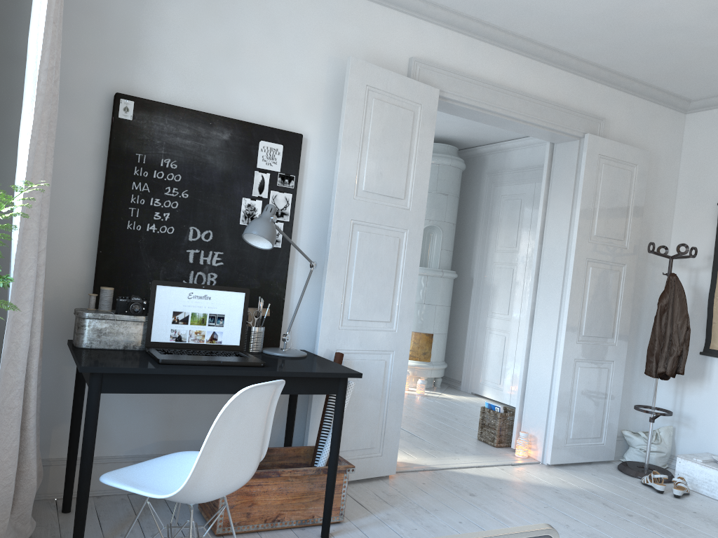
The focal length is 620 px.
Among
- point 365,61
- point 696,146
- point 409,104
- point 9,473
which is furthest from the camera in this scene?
point 696,146

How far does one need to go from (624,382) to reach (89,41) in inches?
167

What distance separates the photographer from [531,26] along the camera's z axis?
380 centimetres

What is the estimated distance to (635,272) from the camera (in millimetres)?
4639

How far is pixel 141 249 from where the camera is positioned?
9.76 ft

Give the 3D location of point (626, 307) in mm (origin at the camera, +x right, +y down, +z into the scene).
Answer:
(1987, 204, 4618)

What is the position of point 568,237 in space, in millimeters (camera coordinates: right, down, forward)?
(1485, -302, 4411)

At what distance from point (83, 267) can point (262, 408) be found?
1.39 metres

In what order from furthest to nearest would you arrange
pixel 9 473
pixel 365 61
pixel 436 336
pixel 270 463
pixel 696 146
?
pixel 436 336, pixel 696 146, pixel 365 61, pixel 270 463, pixel 9 473

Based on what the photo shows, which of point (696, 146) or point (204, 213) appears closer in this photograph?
point (204, 213)

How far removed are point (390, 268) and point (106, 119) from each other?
5.49 feet

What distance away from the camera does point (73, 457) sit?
9.00 ft

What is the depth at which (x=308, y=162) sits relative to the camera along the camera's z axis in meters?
3.42

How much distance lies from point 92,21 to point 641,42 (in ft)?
10.3

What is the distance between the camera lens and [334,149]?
349cm

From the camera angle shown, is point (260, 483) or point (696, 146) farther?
point (696, 146)

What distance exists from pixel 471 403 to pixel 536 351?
6.53 feet

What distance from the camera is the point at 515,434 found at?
4.66 metres

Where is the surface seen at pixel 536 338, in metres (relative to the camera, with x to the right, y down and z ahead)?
(1.31, 0.43, 4.58)

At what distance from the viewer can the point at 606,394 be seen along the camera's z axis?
4589mm

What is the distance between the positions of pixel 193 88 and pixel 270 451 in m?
1.85

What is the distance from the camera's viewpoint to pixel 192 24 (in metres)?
3.08
